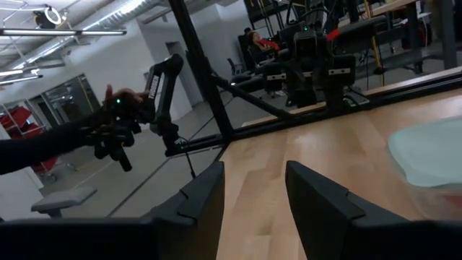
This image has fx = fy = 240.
(1) Please find the distance between the lid and the gripper's fingertips. Answer in centimetres.
Solution: 31.8
